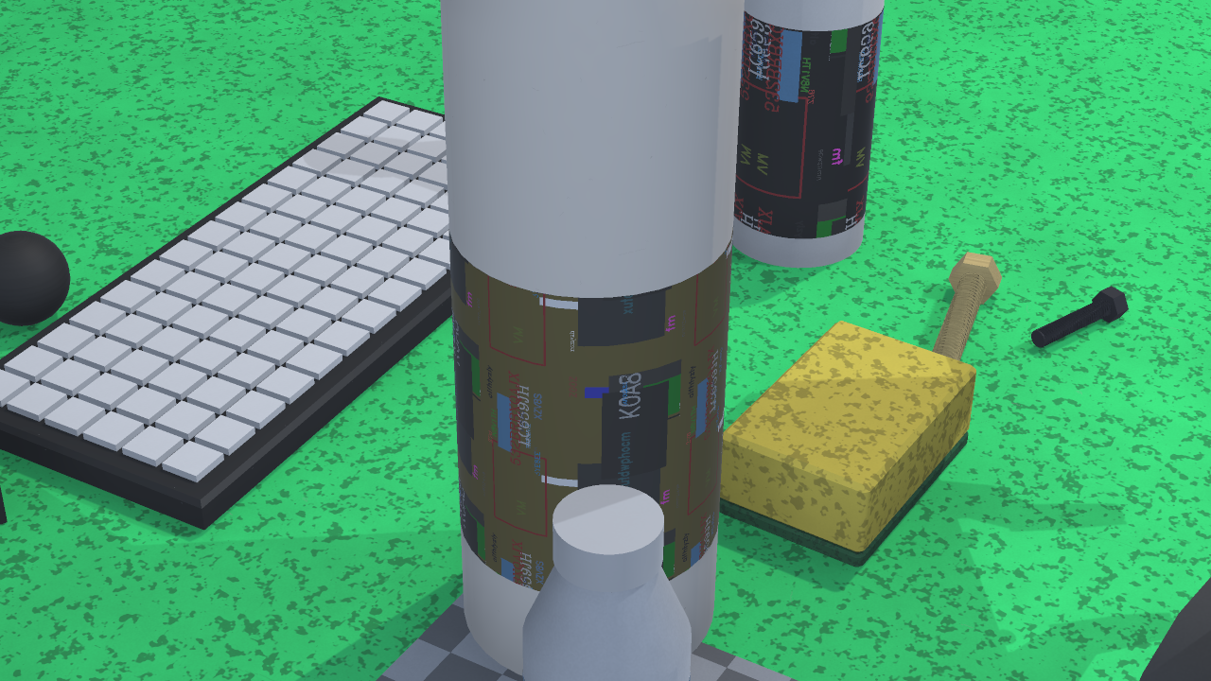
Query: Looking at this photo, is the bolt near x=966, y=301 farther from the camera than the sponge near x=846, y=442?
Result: yes
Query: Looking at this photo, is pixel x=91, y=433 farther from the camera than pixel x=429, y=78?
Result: no
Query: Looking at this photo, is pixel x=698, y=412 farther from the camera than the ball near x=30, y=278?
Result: no
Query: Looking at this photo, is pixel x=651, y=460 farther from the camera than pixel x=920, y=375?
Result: no
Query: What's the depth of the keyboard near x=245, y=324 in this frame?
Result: Its depth is about 84.3 centimeters.
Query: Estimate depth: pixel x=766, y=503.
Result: It's about 75.4 centimeters away.
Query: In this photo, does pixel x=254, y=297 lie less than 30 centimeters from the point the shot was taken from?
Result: no
